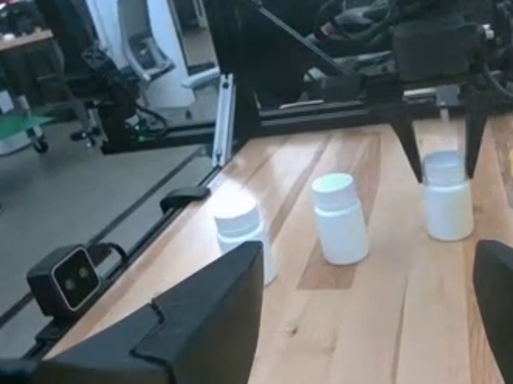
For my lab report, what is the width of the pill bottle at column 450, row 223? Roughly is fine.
4 centimeters
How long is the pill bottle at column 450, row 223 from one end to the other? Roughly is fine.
8 centimeters
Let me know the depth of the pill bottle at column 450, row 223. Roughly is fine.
42 centimeters
